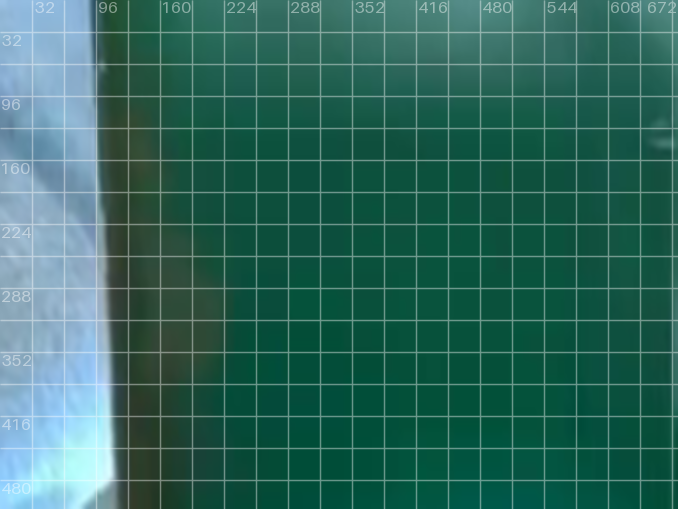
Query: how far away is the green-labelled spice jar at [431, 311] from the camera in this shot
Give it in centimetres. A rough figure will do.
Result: approx. 7 centimeters
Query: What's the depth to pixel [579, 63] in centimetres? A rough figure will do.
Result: approx. 7 centimeters
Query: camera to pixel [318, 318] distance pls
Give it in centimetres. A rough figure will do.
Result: approx. 7 centimeters
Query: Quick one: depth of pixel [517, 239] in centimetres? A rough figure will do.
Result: approx. 7 centimeters
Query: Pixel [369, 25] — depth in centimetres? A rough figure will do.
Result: approx. 7 centimeters
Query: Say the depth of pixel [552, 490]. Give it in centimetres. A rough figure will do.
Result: approx. 7 centimeters
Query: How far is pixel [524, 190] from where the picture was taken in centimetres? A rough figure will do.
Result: approx. 7 centimeters
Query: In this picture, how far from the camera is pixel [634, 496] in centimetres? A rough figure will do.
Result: approx. 7 centimeters
